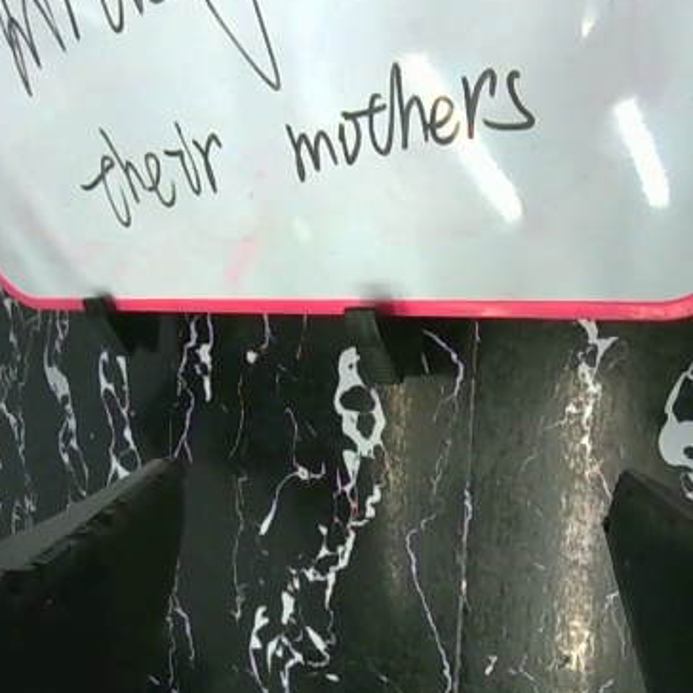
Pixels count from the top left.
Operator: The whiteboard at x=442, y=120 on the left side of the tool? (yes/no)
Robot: No
